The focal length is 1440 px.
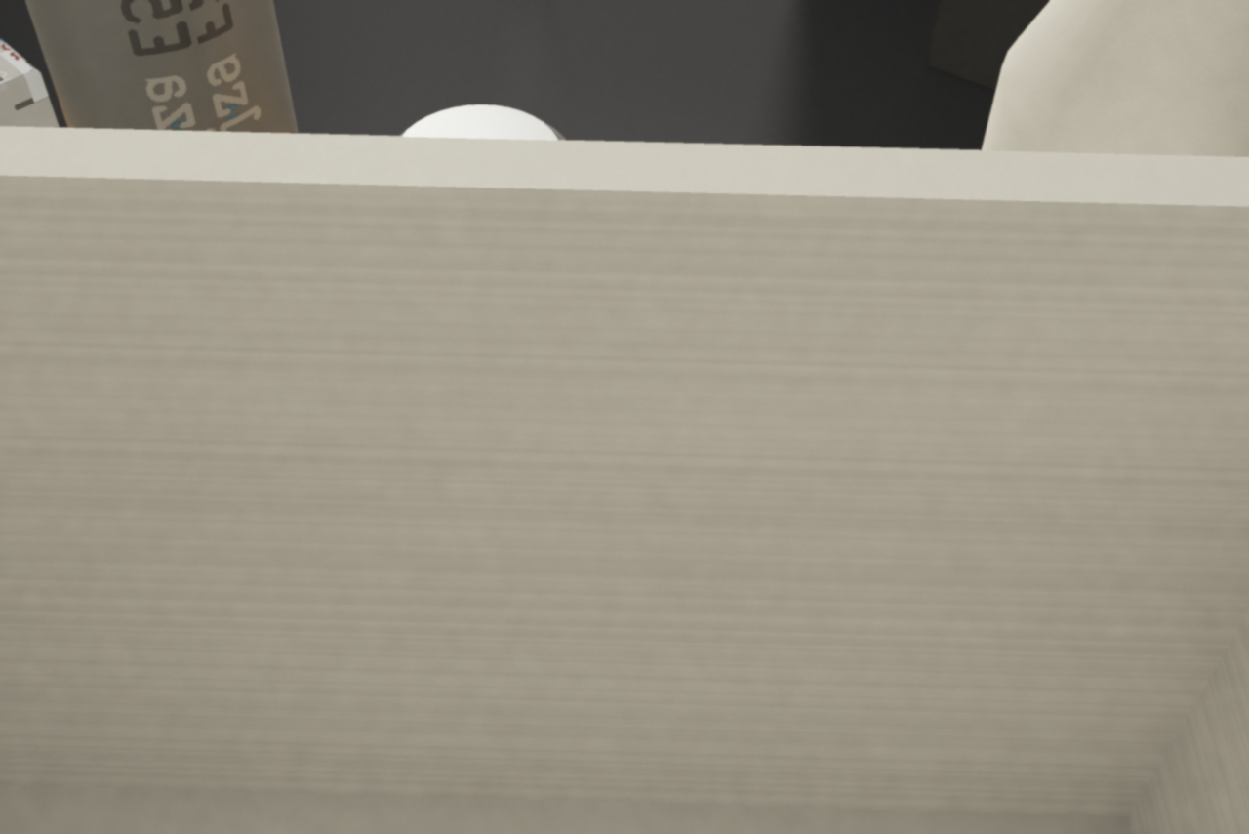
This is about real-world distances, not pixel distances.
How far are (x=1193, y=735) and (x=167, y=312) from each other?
262 millimetres

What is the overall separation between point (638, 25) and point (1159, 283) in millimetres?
1896

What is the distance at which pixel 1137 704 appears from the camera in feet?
1.17

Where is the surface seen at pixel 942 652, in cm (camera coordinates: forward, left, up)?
(34.1, -7.5, -5.6)

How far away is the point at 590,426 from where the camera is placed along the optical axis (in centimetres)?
28.4

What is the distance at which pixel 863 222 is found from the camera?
0.24 metres

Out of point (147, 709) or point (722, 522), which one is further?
point (147, 709)

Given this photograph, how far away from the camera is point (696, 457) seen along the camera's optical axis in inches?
11.44

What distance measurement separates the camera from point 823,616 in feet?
1.09

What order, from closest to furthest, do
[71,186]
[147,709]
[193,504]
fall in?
1. [71,186]
2. [193,504]
3. [147,709]

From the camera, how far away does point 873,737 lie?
0.37 metres

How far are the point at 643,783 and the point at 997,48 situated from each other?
5.636ft

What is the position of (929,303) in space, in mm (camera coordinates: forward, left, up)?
(257, -55, 20)

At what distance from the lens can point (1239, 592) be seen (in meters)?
0.32

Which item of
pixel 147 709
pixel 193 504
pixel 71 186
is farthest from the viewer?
pixel 147 709

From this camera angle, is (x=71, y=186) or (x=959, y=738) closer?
(x=71, y=186)

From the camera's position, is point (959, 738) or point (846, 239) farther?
point (959, 738)

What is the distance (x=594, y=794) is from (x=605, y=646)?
74 mm

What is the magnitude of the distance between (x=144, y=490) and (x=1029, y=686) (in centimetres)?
21.2

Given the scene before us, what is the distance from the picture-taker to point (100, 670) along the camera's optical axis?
35.7cm

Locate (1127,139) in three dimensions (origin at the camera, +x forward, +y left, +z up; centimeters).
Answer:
(29.2, -10.2, 5.6)

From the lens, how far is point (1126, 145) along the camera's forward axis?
29.2 centimetres

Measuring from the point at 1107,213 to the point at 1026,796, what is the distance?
0.21 m
